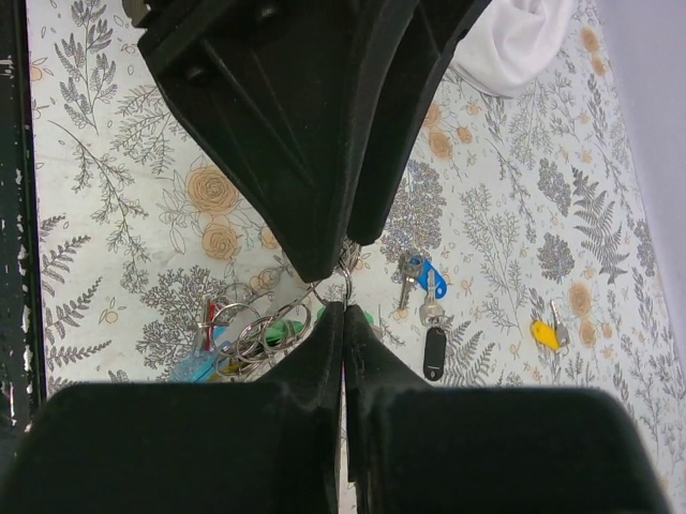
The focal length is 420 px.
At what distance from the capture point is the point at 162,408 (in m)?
0.03

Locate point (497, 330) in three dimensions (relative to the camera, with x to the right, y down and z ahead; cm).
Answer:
(15.3, 6.9, 42.4)

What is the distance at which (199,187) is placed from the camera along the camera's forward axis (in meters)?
0.32

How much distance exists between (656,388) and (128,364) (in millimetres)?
600

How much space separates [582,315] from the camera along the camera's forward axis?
0.48 meters

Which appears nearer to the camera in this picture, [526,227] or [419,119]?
[419,119]

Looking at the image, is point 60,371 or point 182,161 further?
point 182,161

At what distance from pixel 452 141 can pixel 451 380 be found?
24.2cm

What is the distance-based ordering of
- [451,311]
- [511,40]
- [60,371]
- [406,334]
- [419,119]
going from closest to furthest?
[419,119], [60,371], [406,334], [451,311], [511,40]

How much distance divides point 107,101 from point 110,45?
0.04 meters

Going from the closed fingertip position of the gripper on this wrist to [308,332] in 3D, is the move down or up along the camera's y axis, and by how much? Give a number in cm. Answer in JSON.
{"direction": "down", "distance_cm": 3.8}

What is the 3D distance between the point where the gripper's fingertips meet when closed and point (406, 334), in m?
0.24

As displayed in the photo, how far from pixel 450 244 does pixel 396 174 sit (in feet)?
0.92

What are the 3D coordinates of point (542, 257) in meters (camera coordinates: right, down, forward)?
(0.222, -0.005, 0.472)

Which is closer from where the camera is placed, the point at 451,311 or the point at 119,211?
the point at 119,211

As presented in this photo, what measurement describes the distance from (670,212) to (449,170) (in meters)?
0.38

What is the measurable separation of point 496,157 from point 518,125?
0.06m

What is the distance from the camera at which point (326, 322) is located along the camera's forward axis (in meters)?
0.12

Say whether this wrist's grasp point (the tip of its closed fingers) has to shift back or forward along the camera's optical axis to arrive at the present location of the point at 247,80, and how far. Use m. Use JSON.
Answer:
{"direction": "back", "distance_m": 0.038}

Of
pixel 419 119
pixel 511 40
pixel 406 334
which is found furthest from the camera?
pixel 511 40

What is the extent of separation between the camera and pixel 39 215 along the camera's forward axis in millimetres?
268

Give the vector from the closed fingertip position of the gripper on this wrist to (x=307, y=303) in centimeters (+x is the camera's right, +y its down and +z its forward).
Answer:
(-3.1, 1.5, 18.7)

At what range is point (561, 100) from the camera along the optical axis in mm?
537

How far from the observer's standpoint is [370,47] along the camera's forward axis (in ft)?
0.30

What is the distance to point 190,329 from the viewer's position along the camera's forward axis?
297 mm

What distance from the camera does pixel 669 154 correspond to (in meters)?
0.57

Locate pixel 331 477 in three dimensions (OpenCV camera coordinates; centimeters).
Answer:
(-0.2, 3.3, 6.3)
